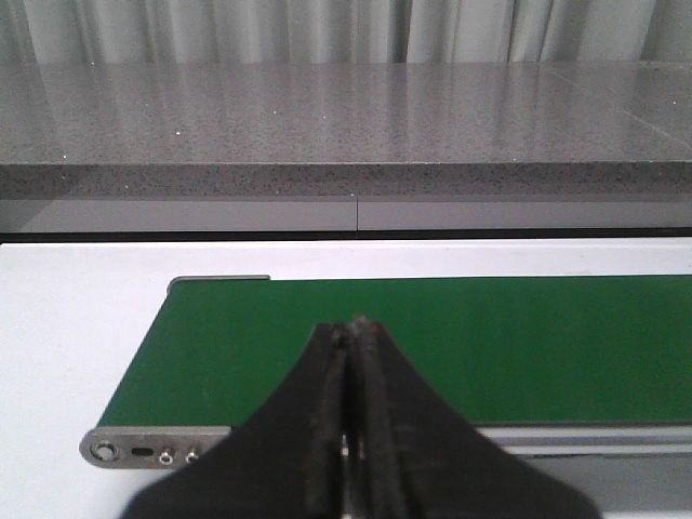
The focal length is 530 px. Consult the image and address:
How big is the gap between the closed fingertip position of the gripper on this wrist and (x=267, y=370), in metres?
0.230

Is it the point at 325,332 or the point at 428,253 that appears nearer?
the point at 325,332

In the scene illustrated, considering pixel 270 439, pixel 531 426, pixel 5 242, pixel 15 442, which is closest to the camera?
pixel 270 439

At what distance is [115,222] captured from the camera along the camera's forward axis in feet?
2.100

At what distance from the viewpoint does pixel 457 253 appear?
591mm

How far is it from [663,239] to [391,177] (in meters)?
0.323

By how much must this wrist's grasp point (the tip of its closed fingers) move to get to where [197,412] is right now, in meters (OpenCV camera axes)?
(-0.085, 0.066, 0.188)

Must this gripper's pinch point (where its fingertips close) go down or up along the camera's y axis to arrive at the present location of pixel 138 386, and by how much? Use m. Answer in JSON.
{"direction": "down", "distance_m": 0.057}

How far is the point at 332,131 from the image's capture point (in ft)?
2.317

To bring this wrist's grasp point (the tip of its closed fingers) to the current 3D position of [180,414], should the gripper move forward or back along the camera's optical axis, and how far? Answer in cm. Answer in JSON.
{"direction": "forward", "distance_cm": 18.6}

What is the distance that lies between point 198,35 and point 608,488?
1.042m

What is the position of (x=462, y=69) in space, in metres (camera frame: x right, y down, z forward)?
(0.228, -0.332, 1.058)

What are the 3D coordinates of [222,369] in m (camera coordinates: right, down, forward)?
(-0.079, 0.083, 0.337)

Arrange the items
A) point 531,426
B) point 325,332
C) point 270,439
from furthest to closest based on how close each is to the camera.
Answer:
point 531,426
point 325,332
point 270,439

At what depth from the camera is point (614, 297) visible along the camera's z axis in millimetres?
404

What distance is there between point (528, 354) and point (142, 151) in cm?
49.4

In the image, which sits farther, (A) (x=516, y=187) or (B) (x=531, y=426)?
(A) (x=516, y=187)

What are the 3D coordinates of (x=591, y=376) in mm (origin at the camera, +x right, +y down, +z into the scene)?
(149, 85, 325)

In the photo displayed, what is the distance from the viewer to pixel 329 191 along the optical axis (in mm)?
620

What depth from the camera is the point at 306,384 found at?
0.083m

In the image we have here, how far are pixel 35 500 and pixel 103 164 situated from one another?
0.379 m

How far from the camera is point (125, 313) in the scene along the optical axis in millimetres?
497

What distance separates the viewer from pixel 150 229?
64.5 centimetres

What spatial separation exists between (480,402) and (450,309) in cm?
9.3

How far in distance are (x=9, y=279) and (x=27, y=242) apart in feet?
0.382

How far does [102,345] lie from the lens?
0.453 meters

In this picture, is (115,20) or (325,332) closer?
(325,332)
